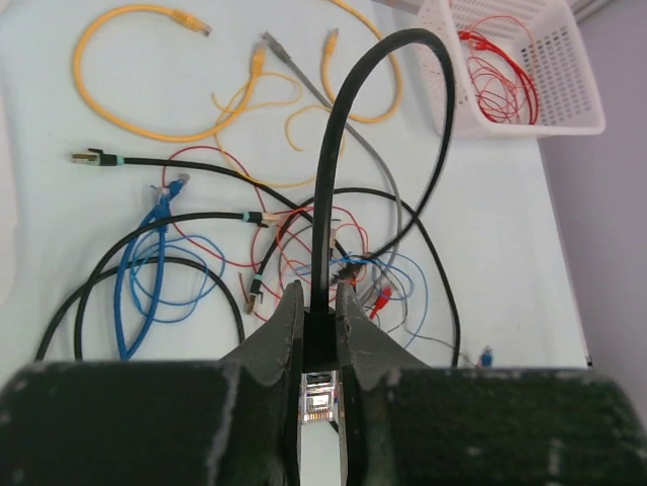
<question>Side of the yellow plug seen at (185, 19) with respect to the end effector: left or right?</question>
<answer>Left</answer>
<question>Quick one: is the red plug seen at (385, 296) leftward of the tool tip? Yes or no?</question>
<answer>No</answer>
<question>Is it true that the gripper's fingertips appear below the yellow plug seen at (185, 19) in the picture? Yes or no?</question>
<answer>Yes</answer>
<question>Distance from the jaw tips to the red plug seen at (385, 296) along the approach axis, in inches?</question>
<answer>7.5 in</answer>
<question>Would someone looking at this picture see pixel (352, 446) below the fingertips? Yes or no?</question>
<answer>Yes</answer>
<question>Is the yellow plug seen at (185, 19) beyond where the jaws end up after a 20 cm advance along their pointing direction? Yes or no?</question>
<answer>Yes</answer>
